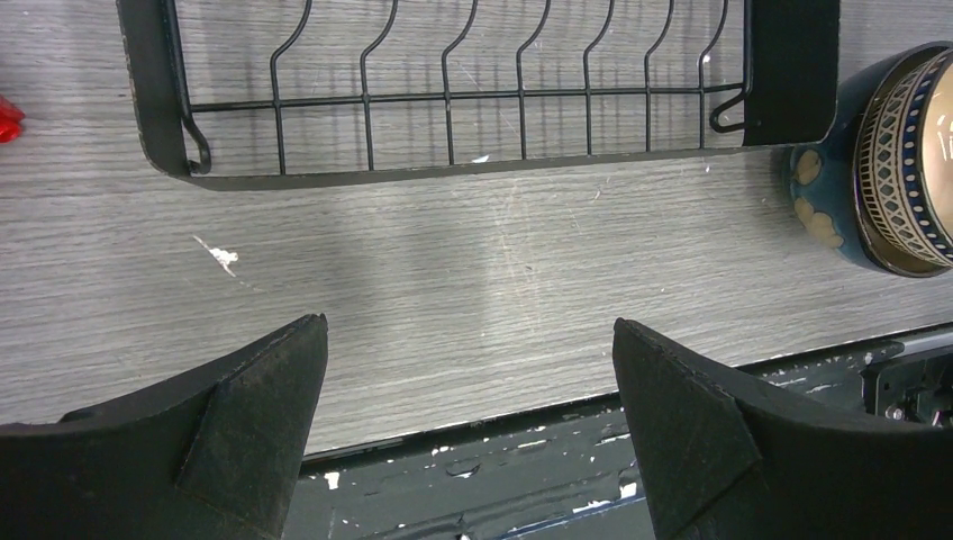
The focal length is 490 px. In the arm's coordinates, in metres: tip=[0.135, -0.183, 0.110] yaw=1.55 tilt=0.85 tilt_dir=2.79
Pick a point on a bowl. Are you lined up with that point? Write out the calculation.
Bowl: at (905, 168)
Spot straight below the gripper: (401, 294)
Gap right in the image ≈ 0.212 m
Gap up in the image ≈ 0.060 m
Image right, in the arm's axes = (cos(yaw), sin(yaw)) = (cos(1.55), sin(1.55)) = (0.021, 1.000)
Image up, in the arm's axes = (-sin(yaw), cos(yaw)) = (-1.000, 0.021)
Move = gap right × image right + gap up × image up = 0.212 × (0.021, 1.000) + 0.060 × (-1.000, 0.021) = (-0.056, 0.213) m
Goal = tip + move = (0.135, -0.183) + (-0.056, 0.213) = (0.079, 0.030) m
Length of the move = √((-0.056)² + 0.213²) = 0.220 m
Lined up (within 0.02 m)? 0.220 ≥ 0.02, so no
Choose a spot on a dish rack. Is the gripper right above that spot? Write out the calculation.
Dish rack: at (650, 113)
Spot straight below the gripper: (401, 294)
Gap right in the image ≈ 0.125 m
Gap up in the image ≈ 0.094 m
Image right, in the arm's axes = (cos(yaw), sin(yaw)) = (cos(1.55), sin(1.55)) = (0.021, 1.000)
Image up, in the arm's axes = (-sin(yaw), cos(yaw)) = (-1.000, 0.021)
Move = gap right × image right + gap up × image up = 0.125 × (0.021, 1.000) + 0.094 × (-1.000, 0.021) = (-0.091, 0.127) m
Goal = tip + move = (0.135, -0.183) + (-0.091, 0.127) = (0.044, -0.056) m
Length of the move = √((-0.091)² + 0.127²) = 0.156 m
Lined up (within 0.02 m)? 0.156 ≥ 0.02, so no
